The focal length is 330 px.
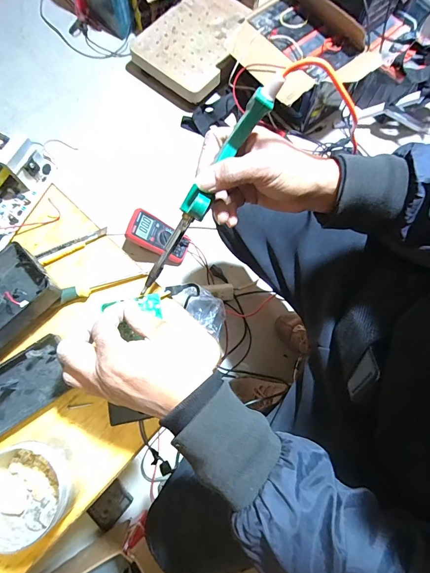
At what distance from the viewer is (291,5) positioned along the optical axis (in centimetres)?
97.5

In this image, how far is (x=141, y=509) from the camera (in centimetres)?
79.5

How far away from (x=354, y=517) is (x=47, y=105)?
1381 millimetres

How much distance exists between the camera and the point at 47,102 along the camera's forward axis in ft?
3.716

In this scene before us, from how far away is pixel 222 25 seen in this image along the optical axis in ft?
3.506

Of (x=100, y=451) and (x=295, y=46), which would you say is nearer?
(x=100, y=451)

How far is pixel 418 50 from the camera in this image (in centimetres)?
95.5

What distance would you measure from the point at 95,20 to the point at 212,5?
17.06 inches

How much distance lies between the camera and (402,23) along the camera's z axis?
3.310 ft

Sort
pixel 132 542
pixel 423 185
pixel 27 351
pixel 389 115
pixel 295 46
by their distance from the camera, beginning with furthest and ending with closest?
pixel 389 115
pixel 295 46
pixel 132 542
pixel 27 351
pixel 423 185

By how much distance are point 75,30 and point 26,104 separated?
31.9cm

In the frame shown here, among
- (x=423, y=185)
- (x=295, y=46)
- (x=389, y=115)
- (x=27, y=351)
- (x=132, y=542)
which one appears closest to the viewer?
(x=423, y=185)

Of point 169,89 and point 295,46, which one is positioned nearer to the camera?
point 295,46

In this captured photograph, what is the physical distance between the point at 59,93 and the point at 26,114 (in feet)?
0.437

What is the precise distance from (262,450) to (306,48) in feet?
3.536

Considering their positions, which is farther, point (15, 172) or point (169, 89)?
point (169, 89)

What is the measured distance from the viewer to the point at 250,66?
3.144 feet

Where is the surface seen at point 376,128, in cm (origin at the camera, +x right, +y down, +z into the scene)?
(55.1, -53.9, 111.0)

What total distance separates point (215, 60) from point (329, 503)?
3.931ft

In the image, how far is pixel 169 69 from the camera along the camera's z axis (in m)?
1.031

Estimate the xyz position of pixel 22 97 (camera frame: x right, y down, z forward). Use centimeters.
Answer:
(-67.3, -66.0, 113.7)

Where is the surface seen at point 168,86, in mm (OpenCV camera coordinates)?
(-154, -661, 1076)

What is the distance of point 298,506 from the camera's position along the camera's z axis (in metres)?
0.229
